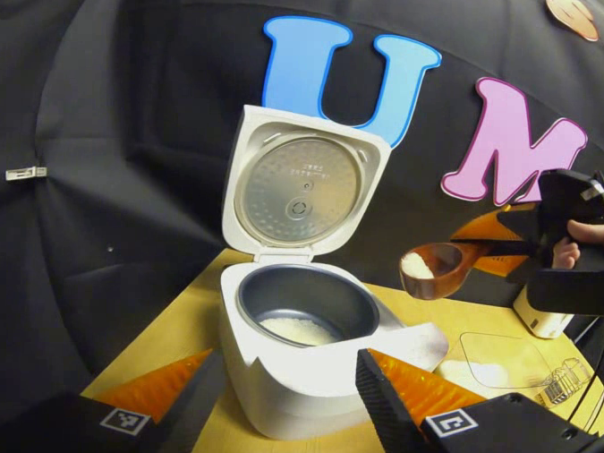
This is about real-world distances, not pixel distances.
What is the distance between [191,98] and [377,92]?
0.363m

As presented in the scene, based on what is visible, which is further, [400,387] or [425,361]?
[425,361]

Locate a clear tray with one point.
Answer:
[507,358]

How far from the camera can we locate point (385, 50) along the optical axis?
16.33 inches

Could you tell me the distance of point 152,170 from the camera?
585 mm

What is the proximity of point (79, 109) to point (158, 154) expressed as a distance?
23.9 centimetres

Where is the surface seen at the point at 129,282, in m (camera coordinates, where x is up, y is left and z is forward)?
(-0.172, 0.465, 0.661)

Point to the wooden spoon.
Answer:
[435,269]

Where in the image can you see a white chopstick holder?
(538, 318)

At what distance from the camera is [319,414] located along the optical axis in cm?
21.5

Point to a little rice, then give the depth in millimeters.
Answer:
(300, 329), 469 millimeters

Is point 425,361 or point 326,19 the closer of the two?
point 425,361

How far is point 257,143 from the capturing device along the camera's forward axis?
355mm

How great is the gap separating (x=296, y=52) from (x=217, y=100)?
0.186 m

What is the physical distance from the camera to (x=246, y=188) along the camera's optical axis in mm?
387

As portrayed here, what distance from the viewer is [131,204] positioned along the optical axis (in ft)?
1.979

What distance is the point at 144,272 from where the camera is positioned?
26.99 inches

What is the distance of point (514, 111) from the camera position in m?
0.422

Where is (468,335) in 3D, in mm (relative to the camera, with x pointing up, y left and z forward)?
(-294, -403, 560)

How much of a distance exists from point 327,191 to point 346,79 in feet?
0.810
